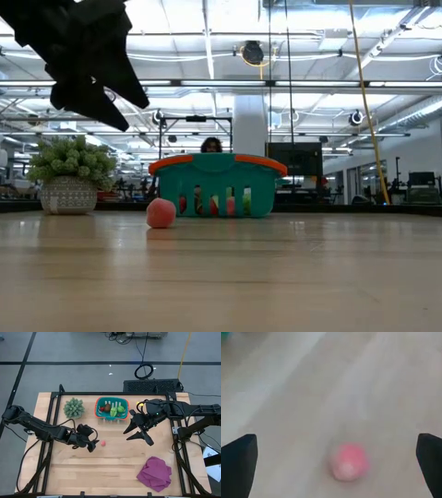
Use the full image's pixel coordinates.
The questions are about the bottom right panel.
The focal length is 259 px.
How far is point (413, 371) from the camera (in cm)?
29.1
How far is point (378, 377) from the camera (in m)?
0.280
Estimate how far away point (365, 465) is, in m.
0.215
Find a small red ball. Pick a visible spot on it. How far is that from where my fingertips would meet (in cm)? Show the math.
Where the fingertips would meet: pixel (339, 447), depth: about 11.0 cm
Small red ball: pixel (347, 461), depth: about 21.0 cm
Forward = object depth - fingertip depth = 21.0 - 11.0 = 10.0 cm
Right of the fingertips: about 1.6 cm
Down from the fingertips: about 2.9 cm
Straight-line distance = sqrt(forward^2 + right^2 + down^2) = sqrt(10.0^2 + 1.6^2 + 2.9^2) = 10.5 cm
